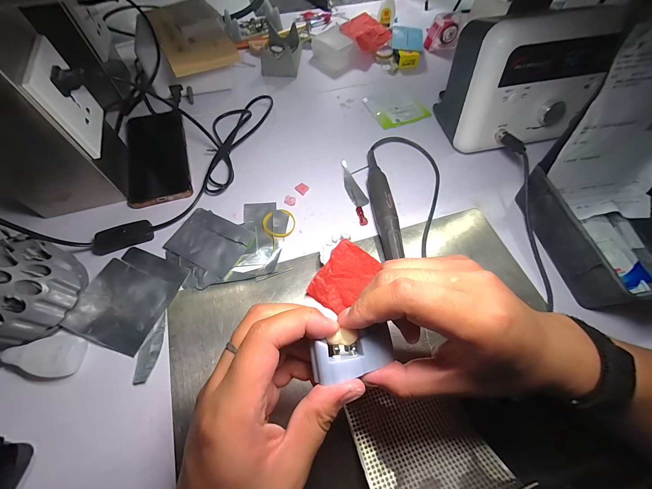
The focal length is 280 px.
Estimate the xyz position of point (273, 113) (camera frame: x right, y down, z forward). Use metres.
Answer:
(-0.087, -0.215, 0.454)

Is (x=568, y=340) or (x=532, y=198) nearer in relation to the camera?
(x=568, y=340)

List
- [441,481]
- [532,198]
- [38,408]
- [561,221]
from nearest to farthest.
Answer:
[441,481] < [38,408] < [561,221] < [532,198]

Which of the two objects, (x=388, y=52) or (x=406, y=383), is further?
(x=388, y=52)

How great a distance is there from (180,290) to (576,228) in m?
0.428

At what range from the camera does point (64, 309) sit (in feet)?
0.930

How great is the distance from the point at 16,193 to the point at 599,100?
626 millimetres

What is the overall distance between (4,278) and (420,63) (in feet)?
2.144

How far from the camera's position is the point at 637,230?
0.346 metres

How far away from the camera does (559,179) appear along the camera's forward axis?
0.329 metres

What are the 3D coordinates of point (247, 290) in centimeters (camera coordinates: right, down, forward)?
(-8.7, 5.2, 31.0)

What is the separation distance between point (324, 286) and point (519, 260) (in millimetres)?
242

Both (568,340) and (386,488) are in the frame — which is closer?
(568,340)

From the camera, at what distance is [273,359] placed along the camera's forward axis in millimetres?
150

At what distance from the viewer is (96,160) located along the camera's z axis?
1.036ft

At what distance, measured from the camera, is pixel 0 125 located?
275 millimetres

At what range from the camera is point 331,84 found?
49.7cm

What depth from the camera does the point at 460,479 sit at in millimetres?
202

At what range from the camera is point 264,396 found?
144mm

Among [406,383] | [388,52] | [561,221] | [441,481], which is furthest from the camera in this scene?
[388,52]

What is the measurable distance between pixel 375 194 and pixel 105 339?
0.340m

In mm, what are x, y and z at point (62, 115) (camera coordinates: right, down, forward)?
(-259, -127, 272)

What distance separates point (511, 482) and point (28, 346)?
16.32 inches
